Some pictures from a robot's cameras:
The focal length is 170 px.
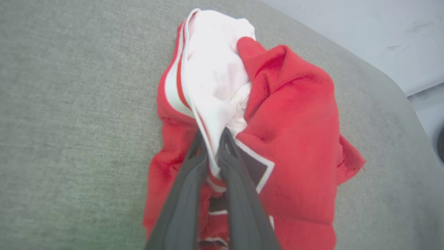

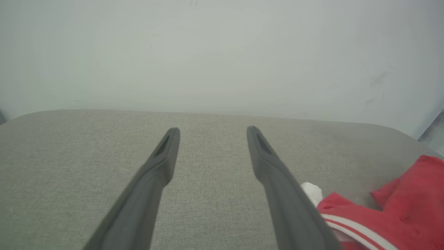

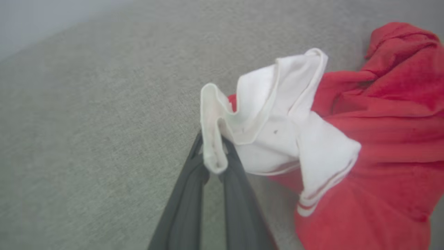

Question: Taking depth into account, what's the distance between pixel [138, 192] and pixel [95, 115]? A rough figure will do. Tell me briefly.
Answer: 9 centimeters

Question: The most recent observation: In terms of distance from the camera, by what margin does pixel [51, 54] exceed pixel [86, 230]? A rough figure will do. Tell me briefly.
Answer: By about 8 centimeters.

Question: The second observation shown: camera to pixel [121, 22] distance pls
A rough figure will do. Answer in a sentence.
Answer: I'd say 46 centimeters.

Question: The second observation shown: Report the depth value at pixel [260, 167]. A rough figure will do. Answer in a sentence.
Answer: Pixel [260, 167] sits about 8 centimeters away.

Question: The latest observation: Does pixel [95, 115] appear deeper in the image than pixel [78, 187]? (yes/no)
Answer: Yes

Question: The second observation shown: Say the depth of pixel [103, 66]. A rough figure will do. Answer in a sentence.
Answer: The depth is 50 centimeters.

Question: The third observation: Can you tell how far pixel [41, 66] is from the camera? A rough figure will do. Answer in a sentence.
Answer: It's roughly 20 centimeters from the lens.

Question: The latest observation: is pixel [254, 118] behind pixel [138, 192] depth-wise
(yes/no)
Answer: No

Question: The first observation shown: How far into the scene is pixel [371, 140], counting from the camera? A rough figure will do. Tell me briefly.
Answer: Maybe 25 centimeters.

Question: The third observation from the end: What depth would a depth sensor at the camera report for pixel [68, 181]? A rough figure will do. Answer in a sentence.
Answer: I'd estimate 10 centimeters.

